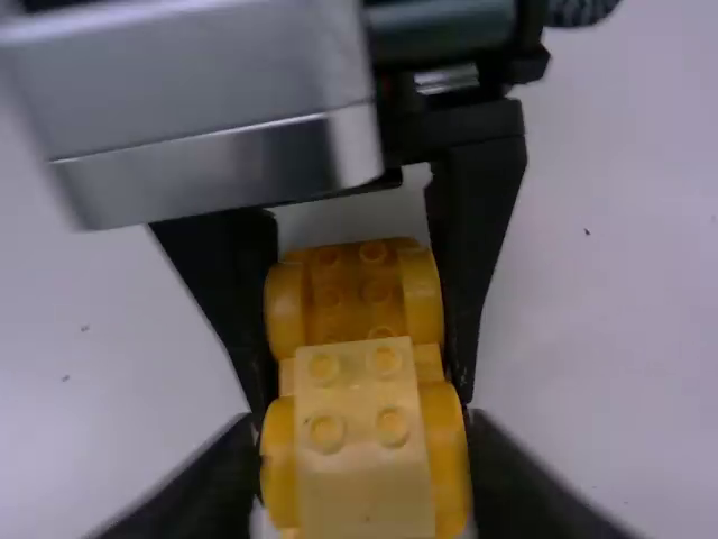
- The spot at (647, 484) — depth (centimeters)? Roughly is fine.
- 13 centimeters, roughly.
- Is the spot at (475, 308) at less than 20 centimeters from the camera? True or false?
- True.
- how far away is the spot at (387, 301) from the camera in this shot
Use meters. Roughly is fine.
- I'd estimate 0.14 meters.
